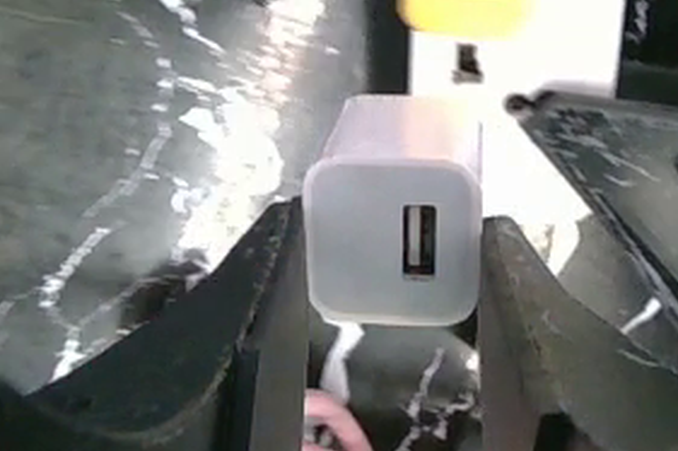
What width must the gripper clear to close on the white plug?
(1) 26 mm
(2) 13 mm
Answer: 1
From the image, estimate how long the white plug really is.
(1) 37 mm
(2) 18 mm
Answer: 1
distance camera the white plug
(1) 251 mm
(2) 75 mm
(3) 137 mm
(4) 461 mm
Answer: 3
